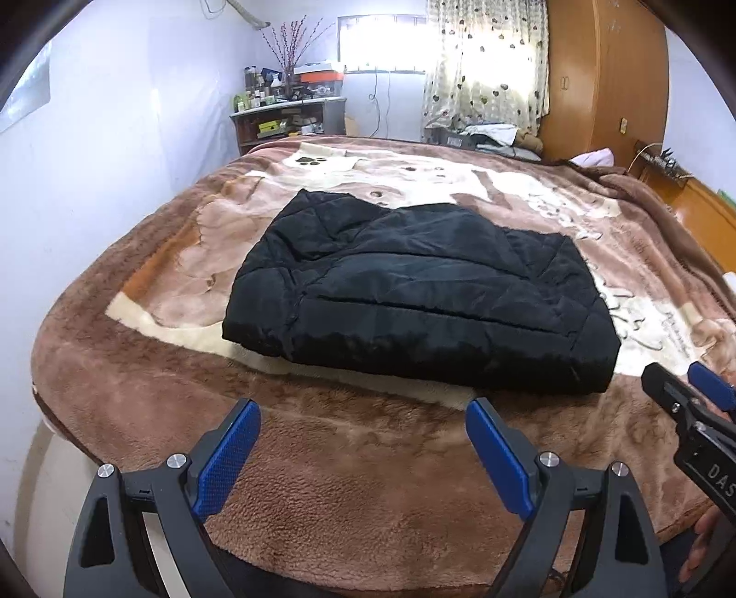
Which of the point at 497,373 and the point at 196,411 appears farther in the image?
the point at 497,373

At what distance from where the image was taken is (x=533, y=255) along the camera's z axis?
0.351 m

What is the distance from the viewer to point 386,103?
5.505 feet

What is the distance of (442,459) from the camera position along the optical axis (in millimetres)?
252

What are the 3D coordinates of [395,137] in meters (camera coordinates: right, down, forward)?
(0.235, -1.422, 1.861)

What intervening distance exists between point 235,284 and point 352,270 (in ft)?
0.490

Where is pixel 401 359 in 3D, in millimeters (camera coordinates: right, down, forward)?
(38, 39, 291)

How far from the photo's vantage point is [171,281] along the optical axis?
452mm

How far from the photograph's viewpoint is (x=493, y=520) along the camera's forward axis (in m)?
0.194

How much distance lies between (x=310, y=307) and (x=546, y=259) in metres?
0.336

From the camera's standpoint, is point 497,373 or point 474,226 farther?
point 474,226

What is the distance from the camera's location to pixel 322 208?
397mm

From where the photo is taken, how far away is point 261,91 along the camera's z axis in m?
1.515

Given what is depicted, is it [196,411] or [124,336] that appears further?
[124,336]

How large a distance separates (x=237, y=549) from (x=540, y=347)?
1.142 feet

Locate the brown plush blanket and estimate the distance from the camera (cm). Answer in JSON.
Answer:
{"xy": [350, 483], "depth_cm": 22.2}

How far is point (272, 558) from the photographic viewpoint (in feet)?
0.518

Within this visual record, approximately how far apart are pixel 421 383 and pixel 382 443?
0.090m
